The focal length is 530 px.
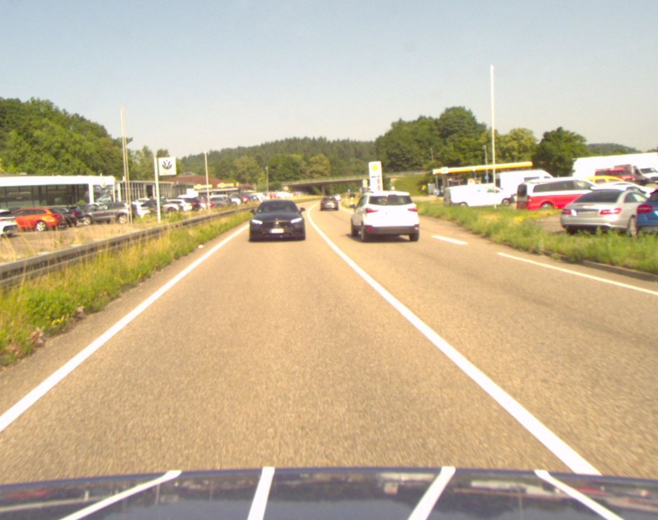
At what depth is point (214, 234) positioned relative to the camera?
2053 centimetres

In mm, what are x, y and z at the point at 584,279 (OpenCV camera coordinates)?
(4617, 303, 10595)

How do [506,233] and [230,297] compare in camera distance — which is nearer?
[230,297]

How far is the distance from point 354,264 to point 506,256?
4.06 metres

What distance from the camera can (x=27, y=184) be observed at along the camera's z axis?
67.5m

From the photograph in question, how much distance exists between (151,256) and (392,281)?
5652 millimetres

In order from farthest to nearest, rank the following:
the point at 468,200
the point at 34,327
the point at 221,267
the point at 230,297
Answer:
1. the point at 468,200
2. the point at 221,267
3. the point at 230,297
4. the point at 34,327

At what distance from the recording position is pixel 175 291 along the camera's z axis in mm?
9533

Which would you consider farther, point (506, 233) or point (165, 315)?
point (506, 233)

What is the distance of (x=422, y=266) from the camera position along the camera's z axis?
1260cm

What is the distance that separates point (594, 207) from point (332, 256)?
8.01m

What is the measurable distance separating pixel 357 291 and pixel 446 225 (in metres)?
18.2

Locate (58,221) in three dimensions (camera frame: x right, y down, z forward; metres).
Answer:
(-16.43, -2.28, 30.24)

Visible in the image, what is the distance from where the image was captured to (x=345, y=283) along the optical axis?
407 inches

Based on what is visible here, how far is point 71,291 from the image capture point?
7.50 metres

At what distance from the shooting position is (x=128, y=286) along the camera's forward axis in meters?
8.92

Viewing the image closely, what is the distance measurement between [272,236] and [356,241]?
3.88 metres

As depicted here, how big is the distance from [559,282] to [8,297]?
29.3 feet

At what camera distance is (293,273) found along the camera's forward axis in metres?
11.6

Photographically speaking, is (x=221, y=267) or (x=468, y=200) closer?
(x=221, y=267)

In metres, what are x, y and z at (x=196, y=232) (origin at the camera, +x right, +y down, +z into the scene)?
(-4.97, -1.00, 18.96)

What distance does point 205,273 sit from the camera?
38.0 feet

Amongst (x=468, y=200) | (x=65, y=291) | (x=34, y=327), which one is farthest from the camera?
(x=468, y=200)
